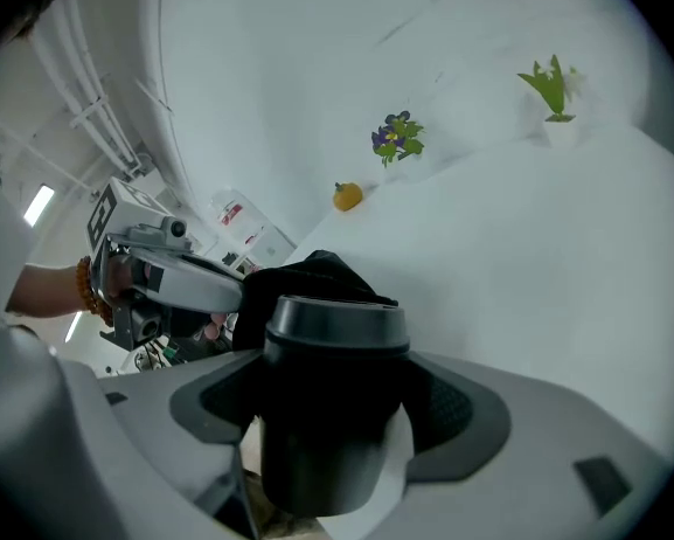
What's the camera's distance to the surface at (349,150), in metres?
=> 0.49 m.
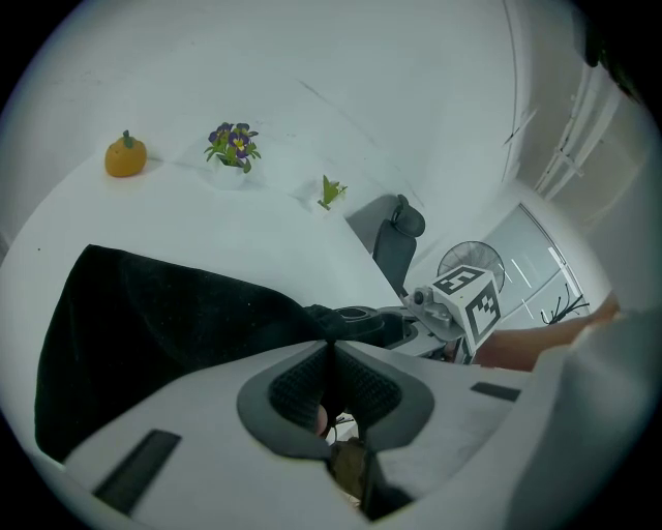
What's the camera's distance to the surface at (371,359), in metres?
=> 0.08 m.
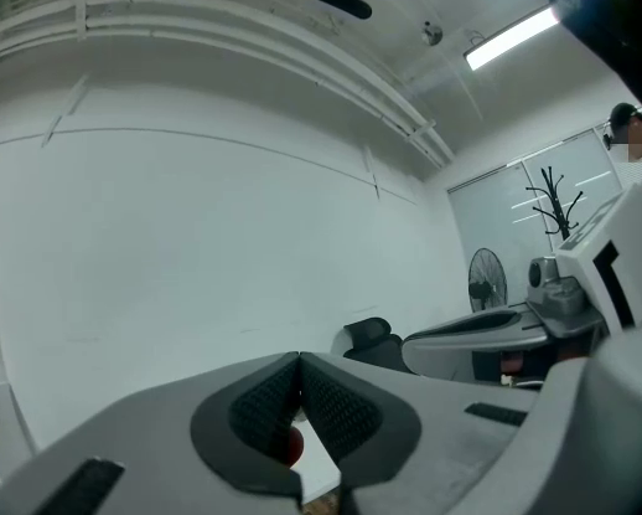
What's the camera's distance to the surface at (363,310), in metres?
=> 1.27 m.
